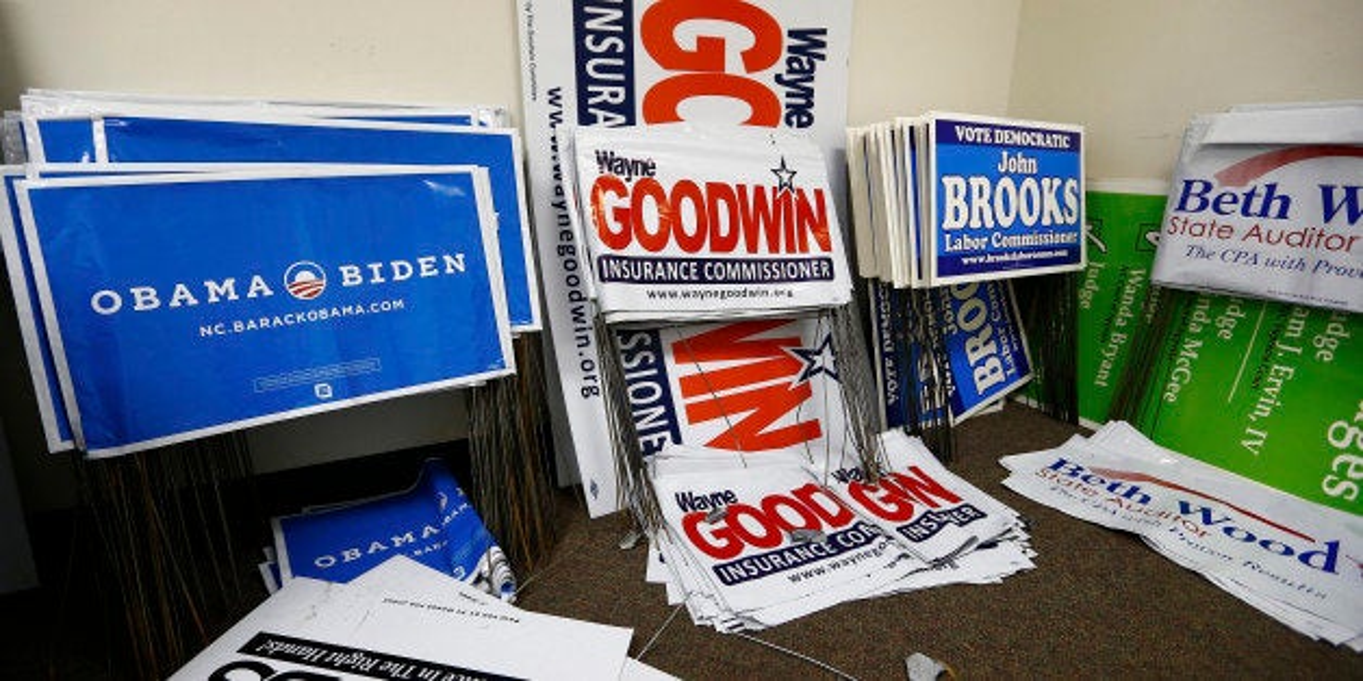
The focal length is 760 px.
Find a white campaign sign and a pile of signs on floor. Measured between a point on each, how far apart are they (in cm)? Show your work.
White campaign sign: at (708, 224), depth ≈ 178.1 cm
Pile of signs on floor: at (819, 530), depth ≈ 174.3 cm
Offset across the image ≈ 75.5 cm
Depth offset = 178.1 − 174.3 = 3.8 cm
Straight-line distance = √(offset across the image² + depth offset²) = √(75.5² + 3.8²) = 75.6 cm
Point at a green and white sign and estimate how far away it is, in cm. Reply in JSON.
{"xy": [1114, 285], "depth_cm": 226.3}
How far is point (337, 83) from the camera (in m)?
1.715
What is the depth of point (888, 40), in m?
2.234
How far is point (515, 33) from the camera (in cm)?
180.9
